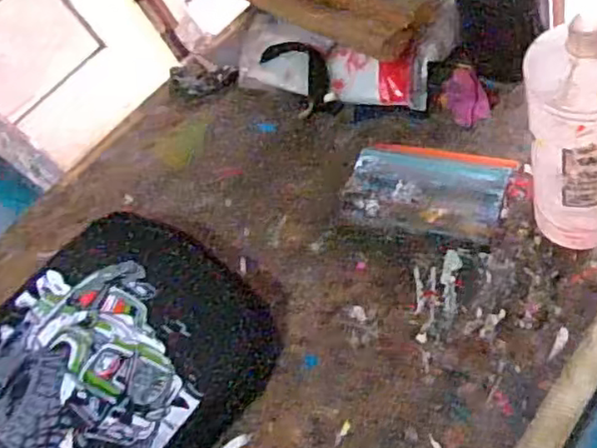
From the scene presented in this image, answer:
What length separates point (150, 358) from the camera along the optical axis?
1.974 ft

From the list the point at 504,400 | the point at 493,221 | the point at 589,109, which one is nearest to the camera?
the point at 589,109

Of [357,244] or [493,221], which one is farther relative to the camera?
[357,244]

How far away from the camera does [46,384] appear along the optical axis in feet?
2.06

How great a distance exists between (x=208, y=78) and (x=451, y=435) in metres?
0.52

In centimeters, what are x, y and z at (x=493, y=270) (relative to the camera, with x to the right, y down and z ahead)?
(18.2, 4.3, 55.9)

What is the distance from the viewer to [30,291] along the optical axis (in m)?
0.69

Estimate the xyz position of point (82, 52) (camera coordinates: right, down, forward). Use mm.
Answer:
(-478, -409, 1661)

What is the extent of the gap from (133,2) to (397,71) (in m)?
1.22

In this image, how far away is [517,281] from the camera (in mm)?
546

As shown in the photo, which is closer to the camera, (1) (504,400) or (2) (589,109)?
(2) (589,109)

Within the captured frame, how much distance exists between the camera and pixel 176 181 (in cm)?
76.1

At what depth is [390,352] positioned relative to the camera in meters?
0.56

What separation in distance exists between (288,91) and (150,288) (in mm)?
269

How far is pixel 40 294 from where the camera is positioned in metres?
0.69

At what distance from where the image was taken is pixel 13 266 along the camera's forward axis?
0.80 meters

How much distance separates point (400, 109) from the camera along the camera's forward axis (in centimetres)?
68.8

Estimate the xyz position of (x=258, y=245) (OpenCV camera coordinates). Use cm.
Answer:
(-3.2, 2.1, 66.3)

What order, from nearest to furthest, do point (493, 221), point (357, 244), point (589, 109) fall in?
point (589, 109) < point (493, 221) < point (357, 244)

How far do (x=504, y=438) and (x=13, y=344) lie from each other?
0.46 m

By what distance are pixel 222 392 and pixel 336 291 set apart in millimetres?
132

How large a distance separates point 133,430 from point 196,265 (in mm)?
160
